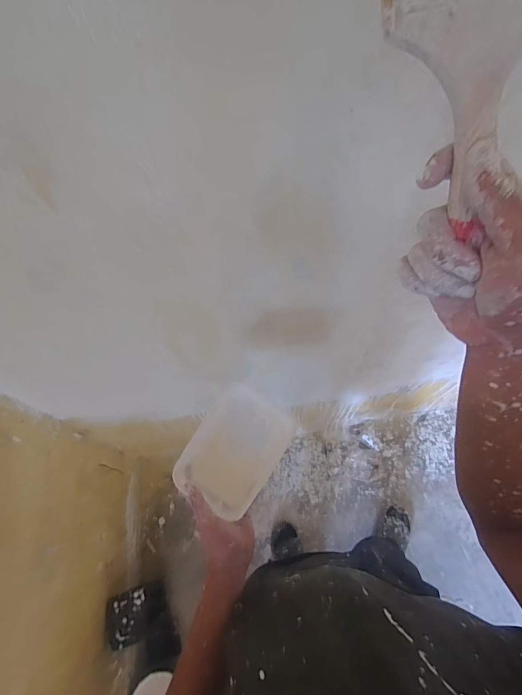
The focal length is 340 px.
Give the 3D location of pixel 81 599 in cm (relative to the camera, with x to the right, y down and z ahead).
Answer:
(-44.9, 62.8, 83.9)

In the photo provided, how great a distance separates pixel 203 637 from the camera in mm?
385

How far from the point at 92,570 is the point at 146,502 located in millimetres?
373

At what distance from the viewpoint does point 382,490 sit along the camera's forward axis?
1298 millimetres

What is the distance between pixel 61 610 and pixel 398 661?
34.25 inches

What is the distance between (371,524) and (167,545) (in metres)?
0.764

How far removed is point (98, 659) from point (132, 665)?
10.24 inches

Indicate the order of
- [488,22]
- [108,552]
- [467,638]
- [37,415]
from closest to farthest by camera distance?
1. [488,22]
2. [467,638]
3. [37,415]
4. [108,552]

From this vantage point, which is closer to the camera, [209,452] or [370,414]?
[209,452]

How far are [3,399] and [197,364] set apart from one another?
0.392 m

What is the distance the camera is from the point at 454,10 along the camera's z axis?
16.6 cm

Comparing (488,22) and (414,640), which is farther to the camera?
(414,640)

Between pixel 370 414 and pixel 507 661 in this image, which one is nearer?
pixel 507 661

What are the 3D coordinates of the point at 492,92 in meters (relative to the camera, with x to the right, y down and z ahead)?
(0.122, -0.135, 0.177)

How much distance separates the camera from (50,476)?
2.610 ft

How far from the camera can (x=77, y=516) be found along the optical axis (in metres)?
0.878

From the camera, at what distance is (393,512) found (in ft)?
4.057

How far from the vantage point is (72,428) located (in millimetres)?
914

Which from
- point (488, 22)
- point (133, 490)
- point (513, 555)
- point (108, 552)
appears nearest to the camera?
point (488, 22)

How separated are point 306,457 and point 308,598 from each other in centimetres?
106.8

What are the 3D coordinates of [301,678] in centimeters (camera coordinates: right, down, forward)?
(2.6, 21.2, 21.5)

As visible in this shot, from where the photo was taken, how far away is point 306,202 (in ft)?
2.041

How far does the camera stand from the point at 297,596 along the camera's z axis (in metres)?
0.339
